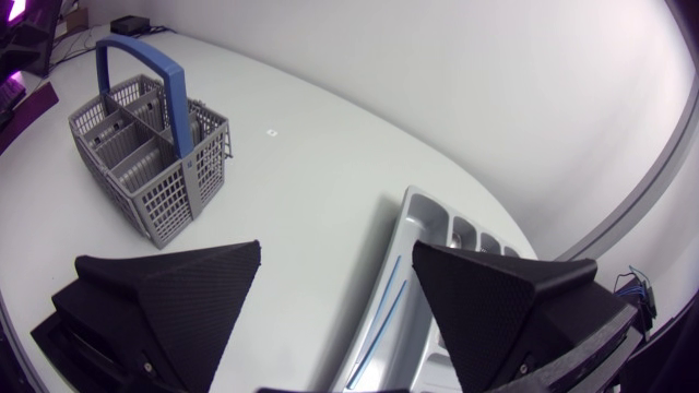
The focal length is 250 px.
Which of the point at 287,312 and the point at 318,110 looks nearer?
the point at 287,312

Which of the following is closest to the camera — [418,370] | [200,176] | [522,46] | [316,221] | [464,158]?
[418,370]

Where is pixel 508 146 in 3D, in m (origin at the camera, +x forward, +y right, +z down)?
(0.555, 0.456, -0.101)

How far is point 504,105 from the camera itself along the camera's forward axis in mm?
499

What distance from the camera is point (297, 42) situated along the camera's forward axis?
1.977 ft

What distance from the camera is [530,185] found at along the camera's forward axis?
1.912 feet

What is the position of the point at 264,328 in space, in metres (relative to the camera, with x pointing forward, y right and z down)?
(0.236, -0.084, 0.161)

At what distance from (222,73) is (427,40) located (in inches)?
20.49

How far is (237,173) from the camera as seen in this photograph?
0.368 metres

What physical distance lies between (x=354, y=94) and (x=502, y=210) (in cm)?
51.4

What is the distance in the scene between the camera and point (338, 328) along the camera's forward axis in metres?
0.263

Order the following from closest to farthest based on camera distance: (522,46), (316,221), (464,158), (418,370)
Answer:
(418,370)
(316,221)
(522,46)
(464,158)

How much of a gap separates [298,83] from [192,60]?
334mm

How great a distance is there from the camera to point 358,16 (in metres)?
0.508

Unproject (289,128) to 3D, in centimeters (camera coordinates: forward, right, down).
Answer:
(48.5, -10.0, -11.2)

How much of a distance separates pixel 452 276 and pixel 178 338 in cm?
8.2

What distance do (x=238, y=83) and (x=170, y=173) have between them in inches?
16.74

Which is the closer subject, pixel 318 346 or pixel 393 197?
pixel 318 346

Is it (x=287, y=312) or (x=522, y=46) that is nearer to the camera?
(x=287, y=312)

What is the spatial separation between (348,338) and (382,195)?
0.256 m

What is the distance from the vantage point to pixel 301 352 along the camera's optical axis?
0.230m

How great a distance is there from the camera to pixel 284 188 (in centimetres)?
37.9

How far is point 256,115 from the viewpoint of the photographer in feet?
1.571
